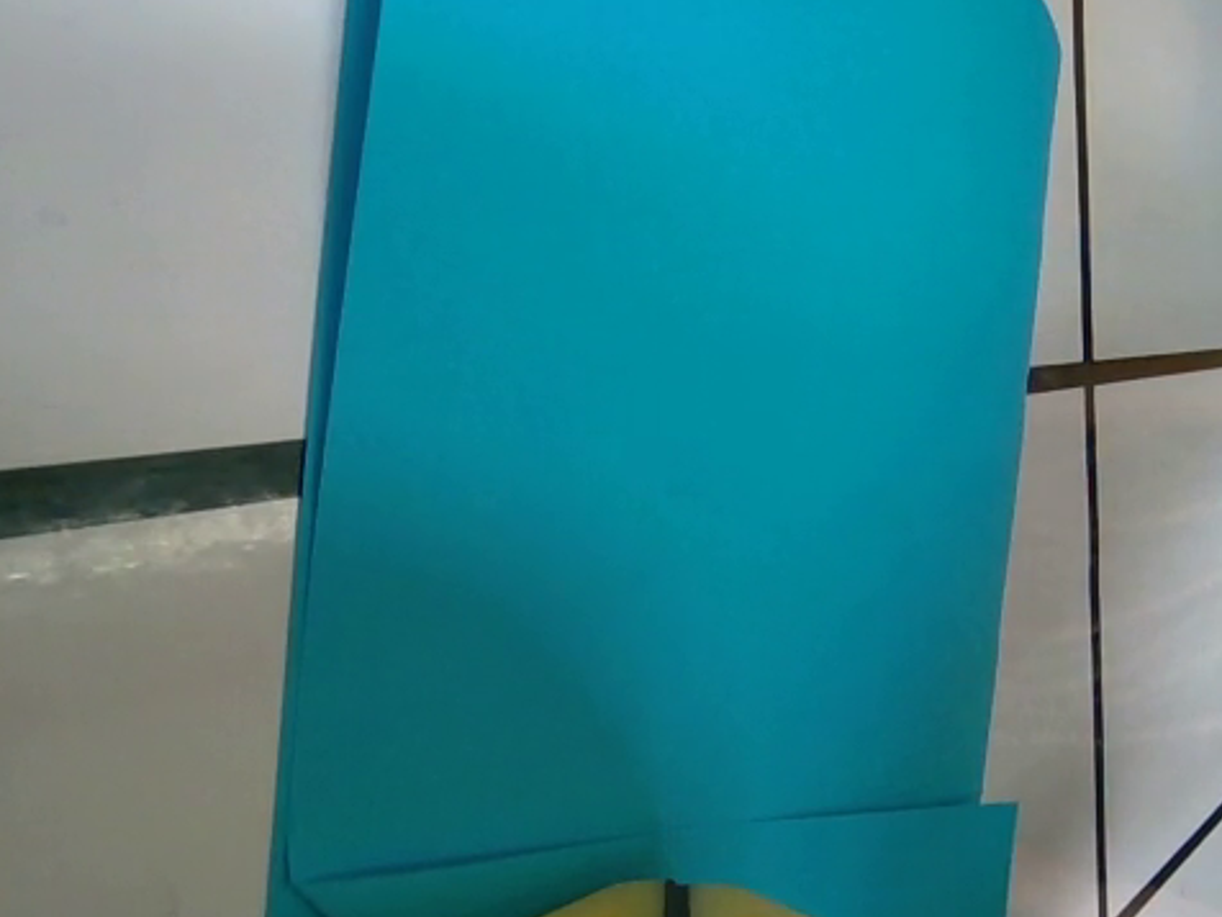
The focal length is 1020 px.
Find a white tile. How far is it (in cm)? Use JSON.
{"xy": [1177, 437], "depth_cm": 19.5}
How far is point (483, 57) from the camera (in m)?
0.08
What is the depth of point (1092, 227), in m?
0.16
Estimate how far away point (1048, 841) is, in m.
0.16
